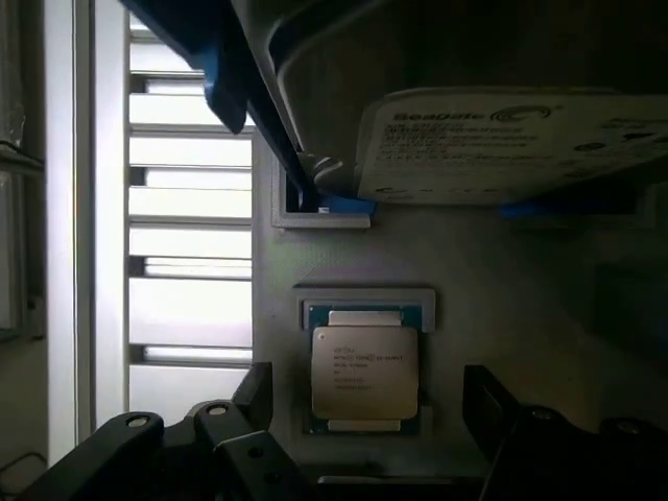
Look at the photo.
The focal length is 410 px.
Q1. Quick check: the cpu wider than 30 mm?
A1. yes

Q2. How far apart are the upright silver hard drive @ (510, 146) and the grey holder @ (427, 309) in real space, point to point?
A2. approx. 97 mm

